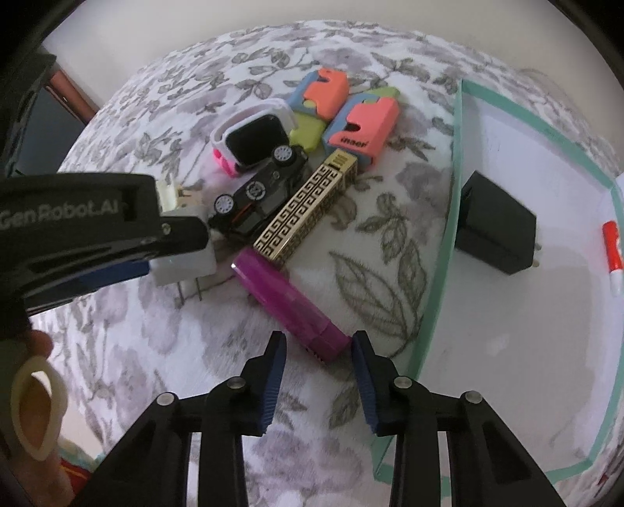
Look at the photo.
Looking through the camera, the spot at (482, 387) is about 10.3 centimetres away.
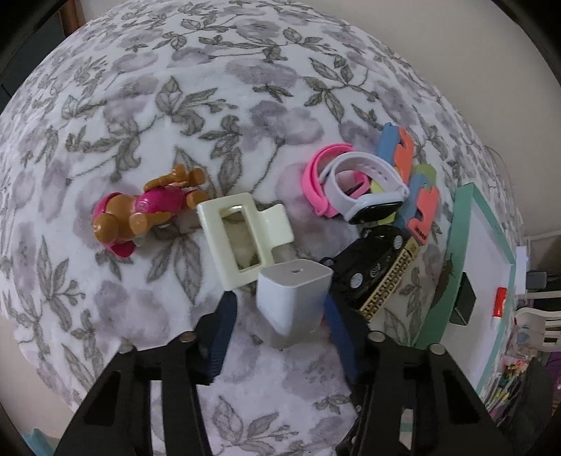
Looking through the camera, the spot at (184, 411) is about 4.2 centimetres away.
